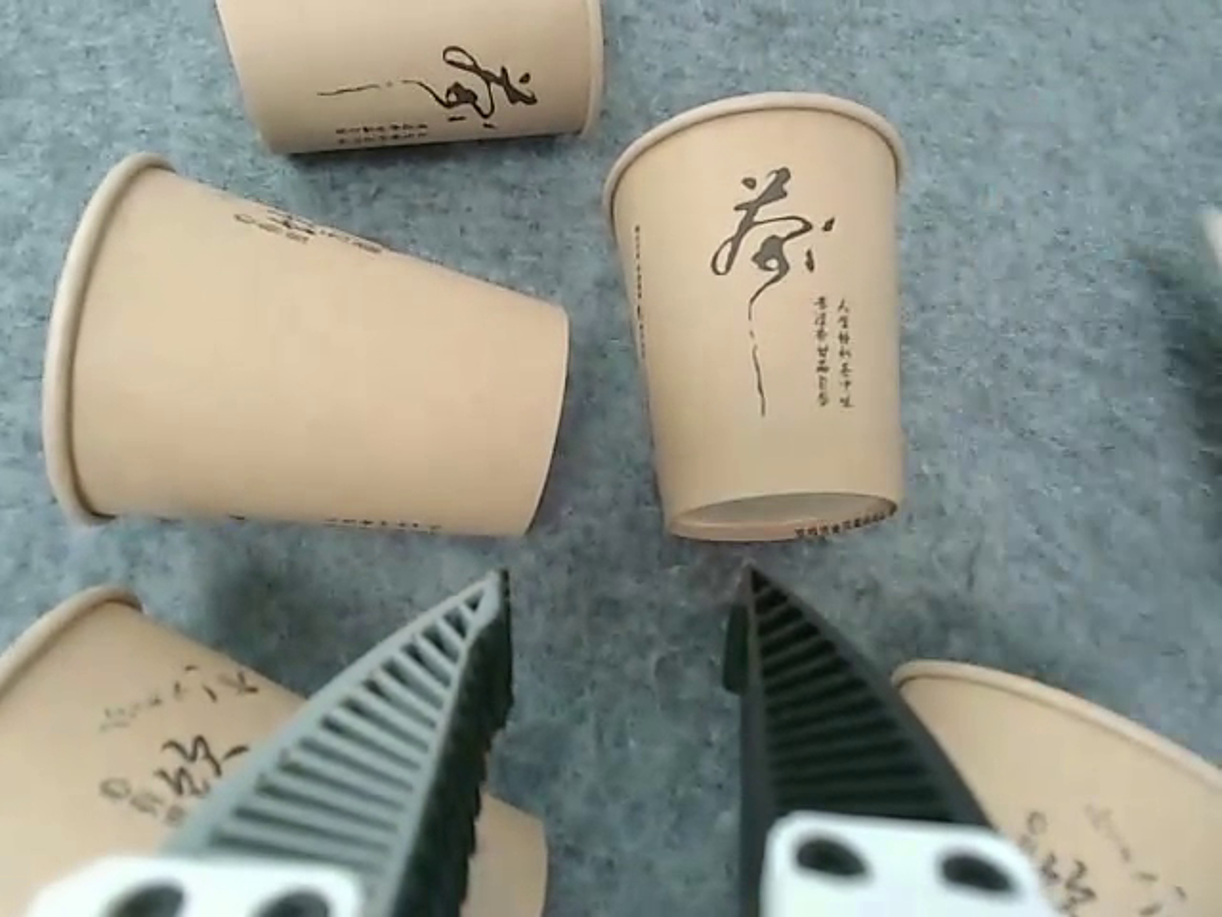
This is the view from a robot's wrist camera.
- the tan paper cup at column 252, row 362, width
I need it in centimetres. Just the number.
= 5
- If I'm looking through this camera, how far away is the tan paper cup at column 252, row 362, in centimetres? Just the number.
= 14
